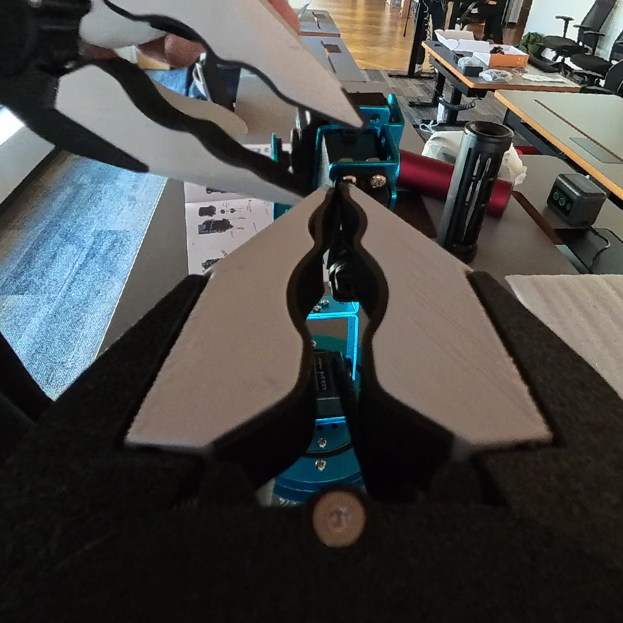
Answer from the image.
From where this photo was taken, how far away is the surface at (504, 95)? No need to be exact. -> Estimated at 217 cm.
How far is it from the surface at (504, 95) over to the red tube at pixel (433, 174)? No need to be exact. -> 197 cm or so.
Given 600 cm, is the surface at (63, 194) nearer the camera than that? -> yep
